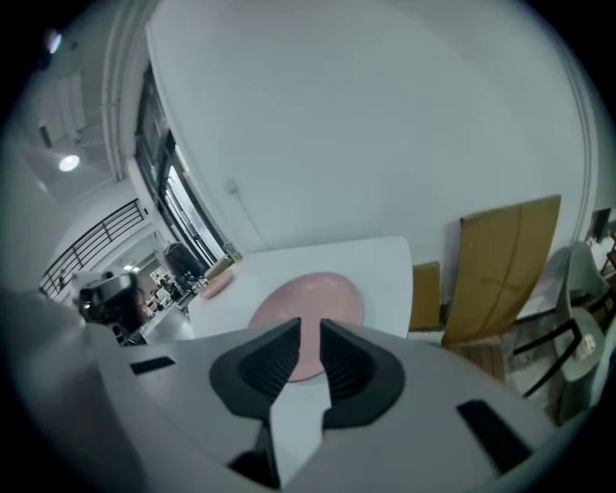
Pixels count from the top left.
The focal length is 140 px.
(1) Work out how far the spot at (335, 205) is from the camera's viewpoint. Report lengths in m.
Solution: Around 0.623 m.
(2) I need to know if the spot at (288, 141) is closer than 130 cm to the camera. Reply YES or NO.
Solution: YES
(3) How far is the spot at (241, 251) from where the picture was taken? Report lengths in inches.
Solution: 46.2 in from the camera.
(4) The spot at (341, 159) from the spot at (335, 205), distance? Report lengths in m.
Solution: Around 0.196 m, point to point.
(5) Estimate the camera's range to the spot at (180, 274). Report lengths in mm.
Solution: Maybe 2561 mm.
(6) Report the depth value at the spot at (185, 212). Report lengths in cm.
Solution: Depth: 205.9 cm.
